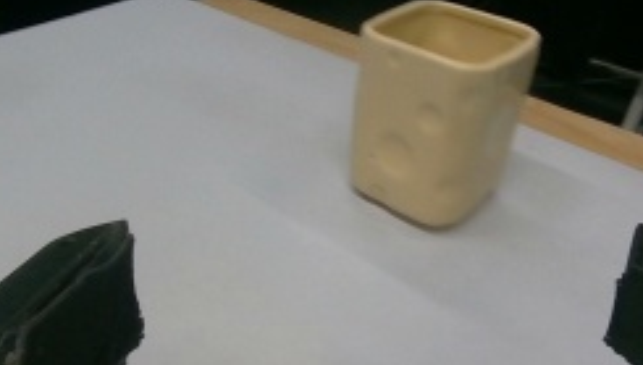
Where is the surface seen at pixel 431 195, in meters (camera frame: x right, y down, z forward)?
(0.064, 0.008, 0.334)

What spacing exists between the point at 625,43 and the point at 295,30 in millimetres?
1383

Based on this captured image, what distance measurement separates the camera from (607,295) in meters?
0.316

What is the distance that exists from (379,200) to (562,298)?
0.125 meters

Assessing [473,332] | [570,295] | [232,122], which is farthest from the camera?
[232,122]

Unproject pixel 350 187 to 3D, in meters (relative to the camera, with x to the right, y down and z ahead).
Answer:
(0.020, 0.004, 0.388)

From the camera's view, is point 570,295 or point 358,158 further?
point 358,158

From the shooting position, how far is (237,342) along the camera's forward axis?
27.6cm

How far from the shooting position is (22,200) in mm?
357

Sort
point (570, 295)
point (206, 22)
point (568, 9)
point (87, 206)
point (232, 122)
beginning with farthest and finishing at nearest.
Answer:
point (568, 9) → point (206, 22) → point (232, 122) → point (87, 206) → point (570, 295)

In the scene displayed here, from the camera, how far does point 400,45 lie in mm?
307

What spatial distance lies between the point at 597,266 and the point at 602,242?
25 millimetres

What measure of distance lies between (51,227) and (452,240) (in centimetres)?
24.3

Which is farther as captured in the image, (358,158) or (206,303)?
(358,158)

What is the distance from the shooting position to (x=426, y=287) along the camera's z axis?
1.031ft

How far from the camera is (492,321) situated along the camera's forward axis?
0.972ft

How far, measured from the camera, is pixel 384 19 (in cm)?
33.5

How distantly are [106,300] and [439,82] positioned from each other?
9.66 inches

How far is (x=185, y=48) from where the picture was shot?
55.7cm

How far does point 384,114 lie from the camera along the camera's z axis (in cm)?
33.1

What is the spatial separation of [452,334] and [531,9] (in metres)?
1.665

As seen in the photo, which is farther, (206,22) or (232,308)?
(206,22)

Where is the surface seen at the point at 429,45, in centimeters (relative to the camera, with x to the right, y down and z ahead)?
(6.8, -8.6, 36.8)
